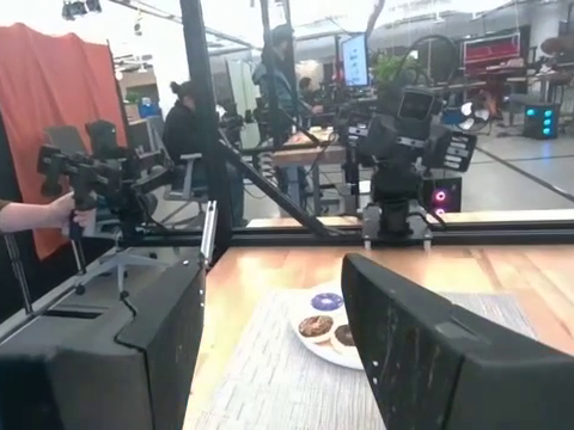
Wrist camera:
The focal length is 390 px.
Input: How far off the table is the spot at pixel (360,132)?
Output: approx. 24.0 cm
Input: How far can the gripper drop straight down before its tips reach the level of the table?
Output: approx. 28.6 cm
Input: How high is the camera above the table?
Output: approx. 34.0 cm
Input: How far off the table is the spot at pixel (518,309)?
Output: approx. 0.0 cm
